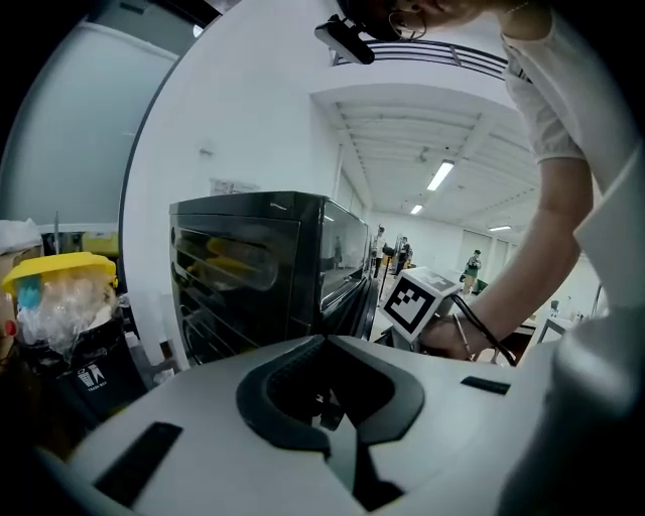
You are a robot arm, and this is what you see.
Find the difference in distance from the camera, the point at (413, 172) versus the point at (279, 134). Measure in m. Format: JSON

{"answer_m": 1.68}

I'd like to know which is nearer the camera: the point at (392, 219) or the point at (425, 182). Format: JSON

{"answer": "point at (425, 182)"}

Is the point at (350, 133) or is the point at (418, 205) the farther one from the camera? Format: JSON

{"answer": "point at (418, 205)"}

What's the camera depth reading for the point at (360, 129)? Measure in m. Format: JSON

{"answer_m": 1.96}

